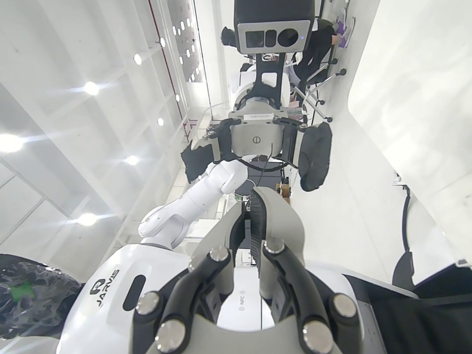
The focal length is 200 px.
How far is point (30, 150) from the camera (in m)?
3.122
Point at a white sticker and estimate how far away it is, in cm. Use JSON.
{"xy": [262, 117], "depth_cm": 22.1}
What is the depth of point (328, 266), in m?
0.506
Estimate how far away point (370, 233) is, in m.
1.556
